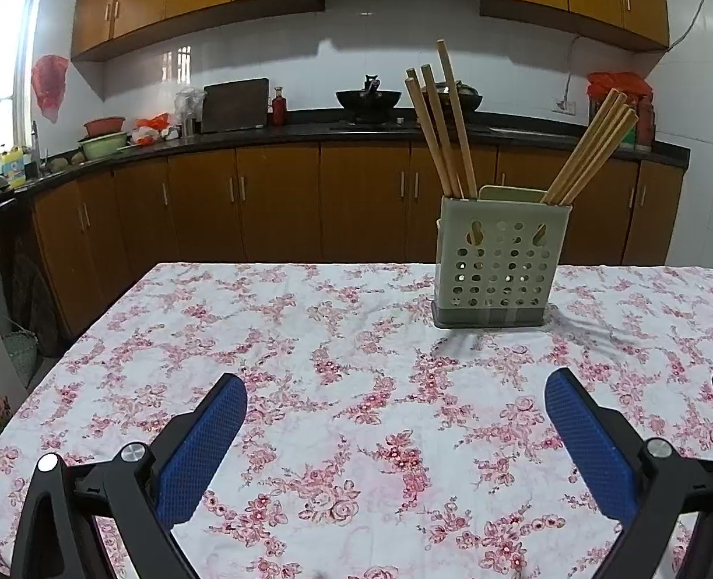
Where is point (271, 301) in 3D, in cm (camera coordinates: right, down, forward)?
(-10.6, 1.6, 43.9)

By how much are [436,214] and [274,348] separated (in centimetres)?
129.3

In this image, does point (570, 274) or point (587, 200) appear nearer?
point (570, 274)

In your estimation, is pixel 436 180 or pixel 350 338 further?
pixel 436 180

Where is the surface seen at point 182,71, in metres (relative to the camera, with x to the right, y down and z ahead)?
(-1.129, -1.319, 1.750)

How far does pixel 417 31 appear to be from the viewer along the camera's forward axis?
159.2 cm

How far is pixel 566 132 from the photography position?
1.752 meters

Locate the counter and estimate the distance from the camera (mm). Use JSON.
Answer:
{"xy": [305, 417], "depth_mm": 274}

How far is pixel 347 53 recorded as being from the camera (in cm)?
168.4

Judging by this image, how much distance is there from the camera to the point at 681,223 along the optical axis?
1346mm

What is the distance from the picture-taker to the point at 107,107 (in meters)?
1.842

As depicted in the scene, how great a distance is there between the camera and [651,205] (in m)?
1.375

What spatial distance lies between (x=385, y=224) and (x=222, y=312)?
47.58 inches

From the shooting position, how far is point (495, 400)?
278 mm

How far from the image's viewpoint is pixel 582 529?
0.521 feet

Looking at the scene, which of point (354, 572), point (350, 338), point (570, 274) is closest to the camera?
point (354, 572)

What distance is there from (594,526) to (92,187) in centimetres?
200.4

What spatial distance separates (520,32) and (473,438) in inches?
86.68
